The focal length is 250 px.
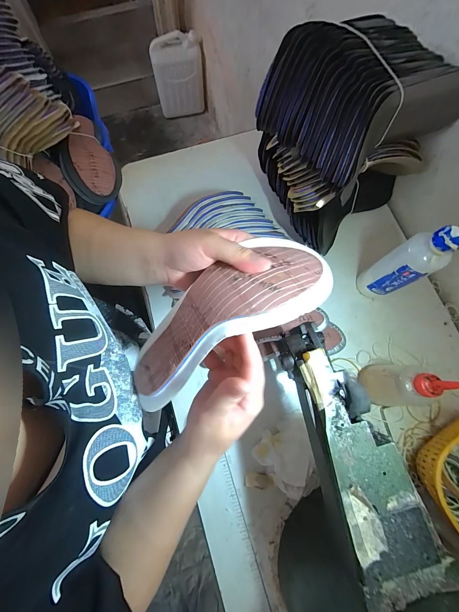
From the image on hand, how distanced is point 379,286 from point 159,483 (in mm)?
426

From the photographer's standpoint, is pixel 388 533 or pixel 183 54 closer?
pixel 388 533

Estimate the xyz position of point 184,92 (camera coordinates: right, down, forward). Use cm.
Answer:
(-26.7, -121.9, 141.5)

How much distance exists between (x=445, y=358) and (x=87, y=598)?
569 mm

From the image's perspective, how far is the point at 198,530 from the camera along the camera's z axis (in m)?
0.993

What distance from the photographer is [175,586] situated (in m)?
0.937

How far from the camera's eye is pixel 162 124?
1.551 m

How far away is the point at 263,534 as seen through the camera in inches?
15.01

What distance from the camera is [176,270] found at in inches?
10.14

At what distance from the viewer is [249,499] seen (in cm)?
39.0

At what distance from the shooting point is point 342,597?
0.819ft

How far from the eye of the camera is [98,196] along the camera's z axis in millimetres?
504

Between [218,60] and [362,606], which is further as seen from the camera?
[218,60]

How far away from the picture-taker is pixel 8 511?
0.456 feet

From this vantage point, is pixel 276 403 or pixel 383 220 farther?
pixel 383 220

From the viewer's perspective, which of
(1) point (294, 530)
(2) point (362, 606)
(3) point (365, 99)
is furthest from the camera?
(1) point (294, 530)

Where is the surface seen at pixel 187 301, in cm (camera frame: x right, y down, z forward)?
(-4.4, -0.4, 24.5)

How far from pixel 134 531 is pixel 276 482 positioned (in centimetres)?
23.2

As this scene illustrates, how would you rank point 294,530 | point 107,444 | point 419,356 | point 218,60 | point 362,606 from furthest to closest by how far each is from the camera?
point 218,60
point 419,356
point 294,530
point 362,606
point 107,444

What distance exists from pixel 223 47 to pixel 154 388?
149.0 centimetres

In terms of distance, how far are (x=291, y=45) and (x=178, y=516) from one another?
543mm

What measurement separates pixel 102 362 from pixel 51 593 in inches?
6.44

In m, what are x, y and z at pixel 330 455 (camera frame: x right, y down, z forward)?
(0.097, 0.147, 0.250)
